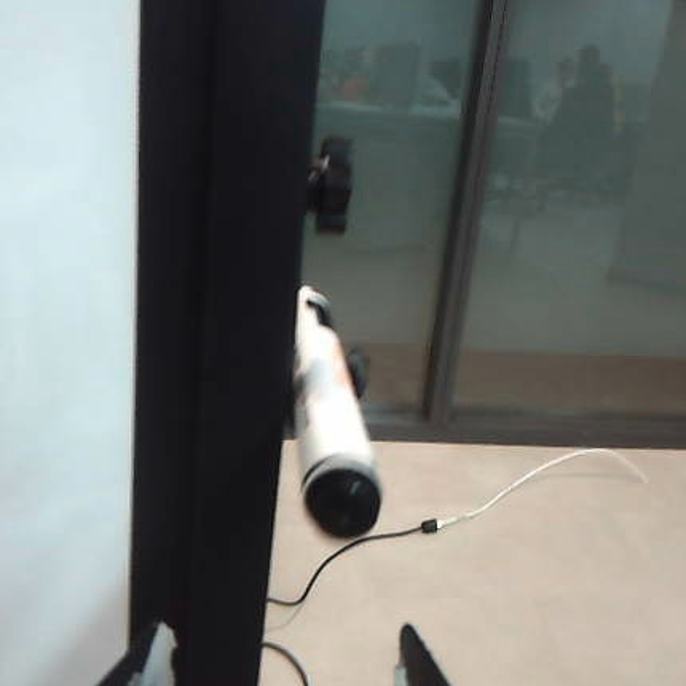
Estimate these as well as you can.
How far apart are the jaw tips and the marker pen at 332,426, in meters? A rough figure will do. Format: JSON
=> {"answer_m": 0.06}
